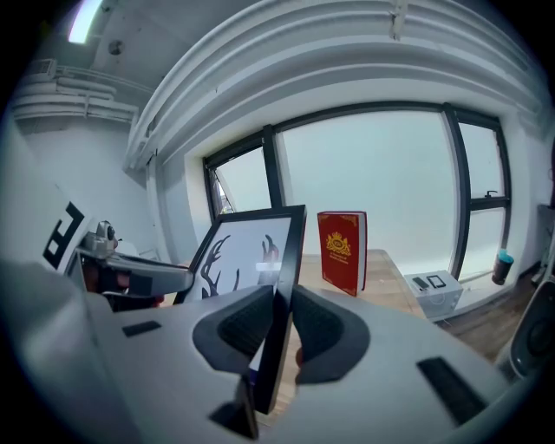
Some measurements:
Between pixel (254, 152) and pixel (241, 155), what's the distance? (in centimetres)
15
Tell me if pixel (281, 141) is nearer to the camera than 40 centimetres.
No.
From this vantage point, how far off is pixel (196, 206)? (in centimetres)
128
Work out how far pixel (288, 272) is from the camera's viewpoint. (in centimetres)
12
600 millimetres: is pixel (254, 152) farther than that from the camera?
Yes.
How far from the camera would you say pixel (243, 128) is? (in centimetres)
99
